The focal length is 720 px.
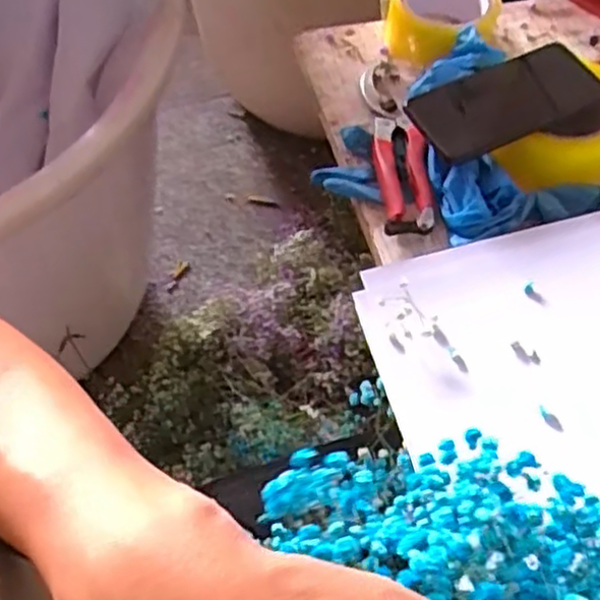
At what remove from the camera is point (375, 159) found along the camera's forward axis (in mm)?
618

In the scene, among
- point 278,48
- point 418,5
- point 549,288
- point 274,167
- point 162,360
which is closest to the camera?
point 549,288

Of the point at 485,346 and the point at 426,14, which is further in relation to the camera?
the point at 426,14

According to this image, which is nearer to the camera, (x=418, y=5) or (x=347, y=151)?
(x=347, y=151)

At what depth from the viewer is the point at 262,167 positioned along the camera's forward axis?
1.484m

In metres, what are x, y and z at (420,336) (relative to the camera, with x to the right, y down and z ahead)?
(0.084, 0.025, 0.504)

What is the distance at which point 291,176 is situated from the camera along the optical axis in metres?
1.467

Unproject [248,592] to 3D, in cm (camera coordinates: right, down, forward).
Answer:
(-1.5, 8.8, 21.6)

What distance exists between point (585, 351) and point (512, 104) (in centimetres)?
21.1

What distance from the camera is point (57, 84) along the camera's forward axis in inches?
32.27

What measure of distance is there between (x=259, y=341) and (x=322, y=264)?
193 mm

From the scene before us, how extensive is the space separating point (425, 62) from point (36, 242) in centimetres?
39.4

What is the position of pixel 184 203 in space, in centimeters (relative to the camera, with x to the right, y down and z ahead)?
(-22.4, -18.6, 140.5)

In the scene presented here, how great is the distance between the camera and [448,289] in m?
0.531

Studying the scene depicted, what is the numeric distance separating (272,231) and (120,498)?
1.144m

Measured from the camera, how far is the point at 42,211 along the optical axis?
63.9cm

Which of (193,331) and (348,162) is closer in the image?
(348,162)

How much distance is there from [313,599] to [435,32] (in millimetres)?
580

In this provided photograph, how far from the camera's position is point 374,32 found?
729mm

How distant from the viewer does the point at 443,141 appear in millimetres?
569

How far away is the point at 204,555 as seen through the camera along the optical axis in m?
0.221

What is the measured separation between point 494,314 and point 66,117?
54.7cm

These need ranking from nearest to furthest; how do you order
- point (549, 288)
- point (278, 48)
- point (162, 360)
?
point (549, 288), point (162, 360), point (278, 48)
